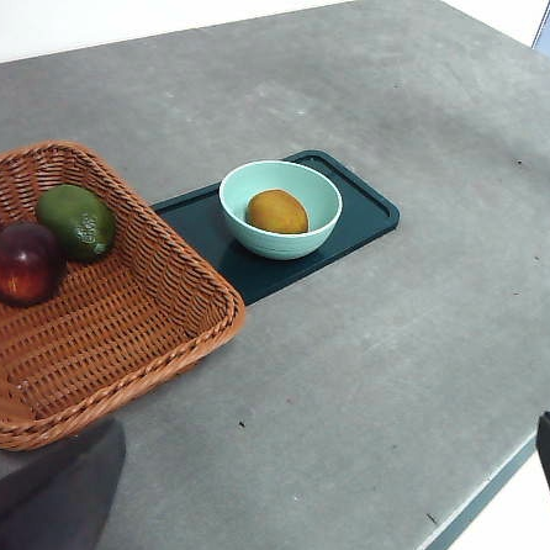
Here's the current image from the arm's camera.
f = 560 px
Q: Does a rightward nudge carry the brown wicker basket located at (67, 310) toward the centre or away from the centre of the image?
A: Toward the centre
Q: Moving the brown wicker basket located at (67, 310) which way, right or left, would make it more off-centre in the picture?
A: Left
